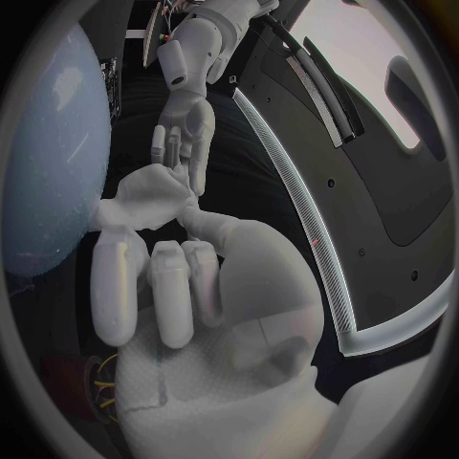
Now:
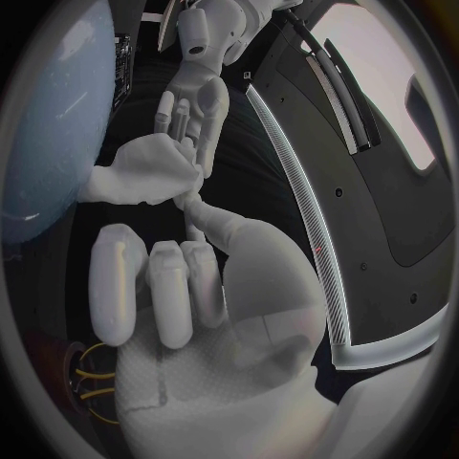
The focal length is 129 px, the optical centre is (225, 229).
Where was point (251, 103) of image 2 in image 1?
[239, 107]
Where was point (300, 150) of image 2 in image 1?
[290, 147]
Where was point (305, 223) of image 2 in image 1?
[301, 217]
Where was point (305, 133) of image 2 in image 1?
[294, 130]
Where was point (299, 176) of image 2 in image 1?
[291, 172]
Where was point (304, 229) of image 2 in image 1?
[300, 224]
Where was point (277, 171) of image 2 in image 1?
[270, 171]
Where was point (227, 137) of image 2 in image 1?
[218, 144]
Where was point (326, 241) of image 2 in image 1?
[323, 232]
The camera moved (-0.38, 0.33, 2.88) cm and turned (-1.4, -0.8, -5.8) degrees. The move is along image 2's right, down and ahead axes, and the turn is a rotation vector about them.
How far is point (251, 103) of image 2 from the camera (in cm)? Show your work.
Same point in image 1: (239, 107)
Lens distortion: too large to triangulate
Estimated depth ≈ 188.5 cm
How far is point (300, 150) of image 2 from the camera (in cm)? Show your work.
Same point in image 1: (290, 147)
Lens distortion: too large to triangulate
Estimated depth ≈ 123.8 cm
